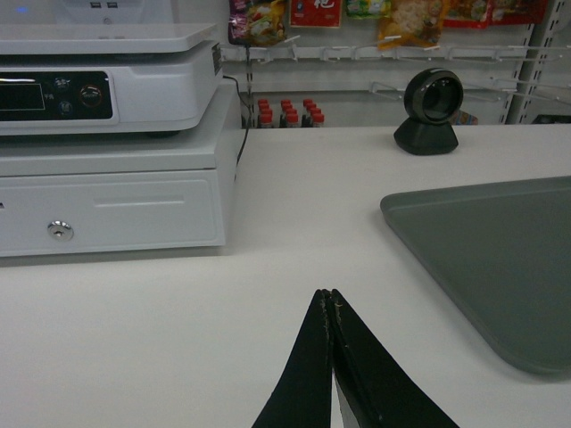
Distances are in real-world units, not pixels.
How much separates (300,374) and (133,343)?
9.64 inches

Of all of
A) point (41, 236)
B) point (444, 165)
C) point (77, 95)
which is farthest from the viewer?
point (444, 165)

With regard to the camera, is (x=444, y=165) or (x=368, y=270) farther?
(x=444, y=165)

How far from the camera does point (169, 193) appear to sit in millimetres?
322

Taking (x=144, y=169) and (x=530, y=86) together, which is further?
(x=530, y=86)

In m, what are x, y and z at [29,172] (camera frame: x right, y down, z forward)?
(-0.220, -0.040, 0.301)

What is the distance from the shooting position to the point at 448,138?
0.618 metres

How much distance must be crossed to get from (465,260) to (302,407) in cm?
33.8

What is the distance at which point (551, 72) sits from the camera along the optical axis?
121.8 centimetres

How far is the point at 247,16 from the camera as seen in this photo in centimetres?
103.8

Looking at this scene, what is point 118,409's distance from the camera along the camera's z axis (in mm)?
225

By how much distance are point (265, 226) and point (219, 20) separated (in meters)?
0.921

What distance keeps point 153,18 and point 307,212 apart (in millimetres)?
421

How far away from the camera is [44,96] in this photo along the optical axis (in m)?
0.276

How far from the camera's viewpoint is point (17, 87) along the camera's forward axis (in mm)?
273

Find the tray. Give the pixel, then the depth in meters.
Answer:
(500, 259), 0.355 meters

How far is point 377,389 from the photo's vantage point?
0.065 metres

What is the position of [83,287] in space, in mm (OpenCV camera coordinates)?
(-189, 61, 325)
